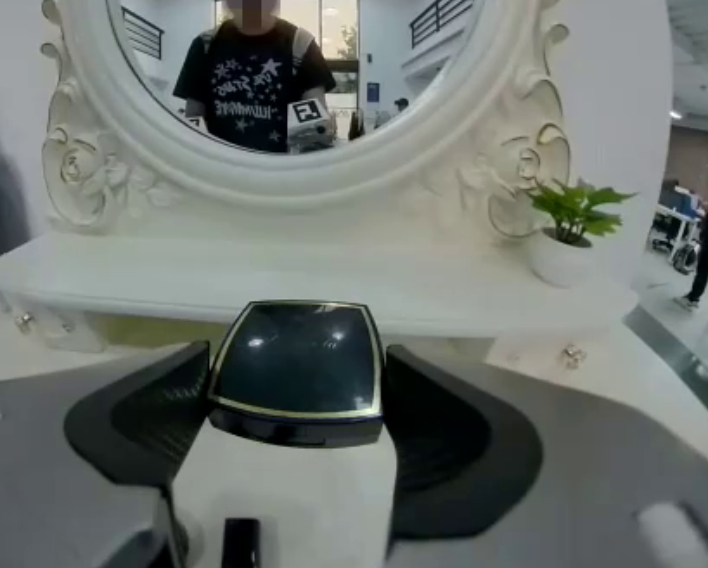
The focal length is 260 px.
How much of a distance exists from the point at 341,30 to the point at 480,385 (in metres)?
5.635

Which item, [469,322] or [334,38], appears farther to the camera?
[334,38]

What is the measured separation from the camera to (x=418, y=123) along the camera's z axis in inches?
8.24

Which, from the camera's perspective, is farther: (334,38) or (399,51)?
(399,51)

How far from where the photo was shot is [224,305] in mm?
180

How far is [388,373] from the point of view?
0.368ft

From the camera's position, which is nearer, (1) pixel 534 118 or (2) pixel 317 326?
(2) pixel 317 326

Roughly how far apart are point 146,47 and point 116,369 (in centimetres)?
594.0

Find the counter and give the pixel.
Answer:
[314,503]

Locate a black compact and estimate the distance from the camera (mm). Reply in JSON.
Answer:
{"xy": [291, 361], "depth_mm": 108}

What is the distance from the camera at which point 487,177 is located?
0.250 metres

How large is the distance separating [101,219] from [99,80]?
0.168m

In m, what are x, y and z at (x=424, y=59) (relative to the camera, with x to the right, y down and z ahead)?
(1.585, -4.140, 3.885)

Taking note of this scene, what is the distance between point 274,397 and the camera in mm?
100

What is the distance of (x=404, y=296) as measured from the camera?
216mm

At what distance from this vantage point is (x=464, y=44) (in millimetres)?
196

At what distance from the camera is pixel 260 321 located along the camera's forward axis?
11.6cm

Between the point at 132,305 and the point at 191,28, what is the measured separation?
226.26 inches

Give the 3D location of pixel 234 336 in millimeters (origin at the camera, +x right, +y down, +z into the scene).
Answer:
(-51, 25, 108)
